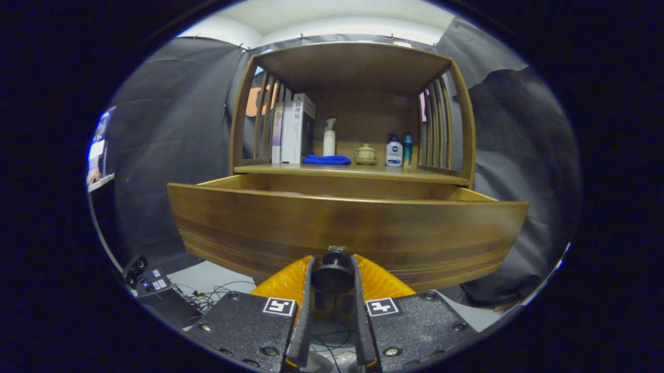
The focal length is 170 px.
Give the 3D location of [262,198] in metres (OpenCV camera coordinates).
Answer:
(-0.065, 0.009, 0.136)

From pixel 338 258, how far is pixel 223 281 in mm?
847

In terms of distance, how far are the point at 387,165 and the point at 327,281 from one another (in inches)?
22.52

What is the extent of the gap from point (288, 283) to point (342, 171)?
0.821ft

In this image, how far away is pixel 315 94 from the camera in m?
0.597

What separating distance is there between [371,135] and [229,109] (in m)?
0.978

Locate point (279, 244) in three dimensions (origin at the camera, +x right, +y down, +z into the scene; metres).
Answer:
(-0.054, 0.061, 0.144)

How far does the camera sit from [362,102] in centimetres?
58.5

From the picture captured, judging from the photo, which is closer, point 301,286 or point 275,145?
point 301,286

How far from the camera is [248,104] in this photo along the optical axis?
2.977 ft

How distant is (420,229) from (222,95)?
1.350 metres

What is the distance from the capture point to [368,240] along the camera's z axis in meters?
0.136

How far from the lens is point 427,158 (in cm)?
50.6

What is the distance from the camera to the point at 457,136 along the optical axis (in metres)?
0.735

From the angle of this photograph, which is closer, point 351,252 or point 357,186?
point 351,252

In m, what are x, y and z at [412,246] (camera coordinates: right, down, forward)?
(0.070, 0.061, 0.135)

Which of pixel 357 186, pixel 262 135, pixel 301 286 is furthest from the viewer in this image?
pixel 262 135

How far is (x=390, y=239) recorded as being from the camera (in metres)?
0.135

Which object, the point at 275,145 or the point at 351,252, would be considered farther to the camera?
the point at 275,145

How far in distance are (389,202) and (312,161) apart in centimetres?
41.6

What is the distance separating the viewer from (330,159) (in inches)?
20.35

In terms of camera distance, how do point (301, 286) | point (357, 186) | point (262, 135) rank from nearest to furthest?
1. point (301, 286)
2. point (357, 186)
3. point (262, 135)

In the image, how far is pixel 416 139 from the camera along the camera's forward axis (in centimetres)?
58.7
